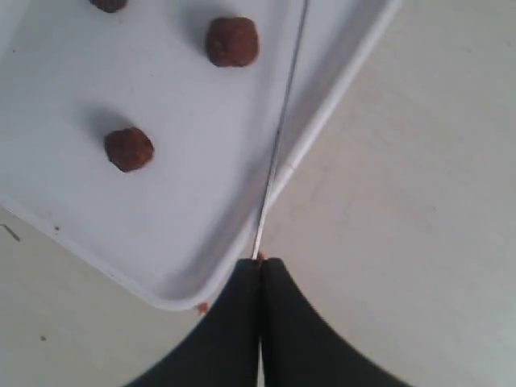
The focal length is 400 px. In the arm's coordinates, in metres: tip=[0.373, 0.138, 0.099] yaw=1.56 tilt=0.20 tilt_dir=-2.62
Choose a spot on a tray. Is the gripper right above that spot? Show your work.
Tray: pixel (86, 72)
Where the gripper would land: (275, 203)
Gap right in the picture ≈ -0.112 m
Gap up in the picture ≈ 0.069 m
Picture right, in the arm's axes = (cos(yaw), sin(yaw)) = (cos(1.56), sin(1.56)) = (0.011, 1.000)
Picture up, in the arm's axes = (-sin(yaw), cos(yaw)) = (-1.000, 0.011)
Move = gap right × picture right + gap up × picture up = -0.112 × (0.011, 1.000) + 0.069 × (-1.000, 0.011) = (-0.070, -0.111) m
New position = tip + move = (0.373, 0.138) + (-0.070, -0.111) = (0.303, 0.027) m
Length of the move = √((-0.070)² + (-0.111)²) = 0.131 m
Lined up (within 0.02 m)? 0.131 ≥ 0.02, so no
